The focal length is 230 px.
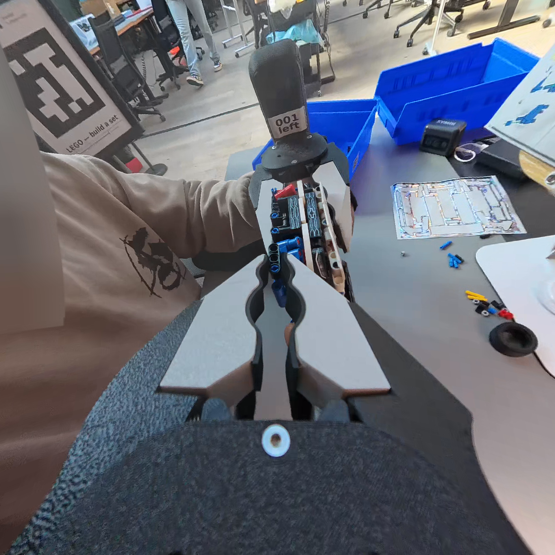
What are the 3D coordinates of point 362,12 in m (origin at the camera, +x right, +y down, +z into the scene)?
(1.318, -4.099, 3.606)

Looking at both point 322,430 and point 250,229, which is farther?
point 250,229

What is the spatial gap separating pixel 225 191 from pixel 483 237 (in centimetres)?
46.8

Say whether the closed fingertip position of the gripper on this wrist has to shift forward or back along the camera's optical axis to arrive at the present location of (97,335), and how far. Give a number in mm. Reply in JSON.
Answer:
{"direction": "forward", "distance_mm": 139}

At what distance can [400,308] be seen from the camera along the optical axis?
384 mm

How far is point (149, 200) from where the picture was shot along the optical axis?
0.422 m

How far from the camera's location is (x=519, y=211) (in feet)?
1.404

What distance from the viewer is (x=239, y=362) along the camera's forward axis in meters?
0.070

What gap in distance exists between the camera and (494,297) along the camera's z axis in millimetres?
360

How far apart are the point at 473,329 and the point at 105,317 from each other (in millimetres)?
516

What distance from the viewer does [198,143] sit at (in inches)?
98.86

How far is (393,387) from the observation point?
64mm

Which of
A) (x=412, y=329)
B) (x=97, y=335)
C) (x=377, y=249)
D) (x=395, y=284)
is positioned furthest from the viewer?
(x=377, y=249)

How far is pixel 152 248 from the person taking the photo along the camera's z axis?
16.29 inches

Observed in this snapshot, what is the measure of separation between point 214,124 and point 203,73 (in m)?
1.980

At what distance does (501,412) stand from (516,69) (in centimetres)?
75.0

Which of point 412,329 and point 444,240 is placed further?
point 444,240

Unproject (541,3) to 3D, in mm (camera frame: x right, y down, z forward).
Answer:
(2666, -2771, 2351)

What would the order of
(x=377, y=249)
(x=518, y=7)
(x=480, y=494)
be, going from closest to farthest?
(x=480, y=494) → (x=377, y=249) → (x=518, y=7)

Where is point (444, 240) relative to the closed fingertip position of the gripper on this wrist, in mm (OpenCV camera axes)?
(311, -55, 281)

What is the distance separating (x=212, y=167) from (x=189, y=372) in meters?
2.422

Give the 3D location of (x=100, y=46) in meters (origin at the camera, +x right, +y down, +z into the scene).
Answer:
(-1.766, -2.298, 2.319)

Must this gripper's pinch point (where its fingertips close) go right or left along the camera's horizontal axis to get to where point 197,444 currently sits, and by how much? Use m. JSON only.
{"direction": "left", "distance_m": 0.017}

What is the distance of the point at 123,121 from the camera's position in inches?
25.96

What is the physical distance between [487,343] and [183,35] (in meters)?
4.643

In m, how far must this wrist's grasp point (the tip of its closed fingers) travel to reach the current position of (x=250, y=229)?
0.281

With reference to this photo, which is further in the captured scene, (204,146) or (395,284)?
(204,146)
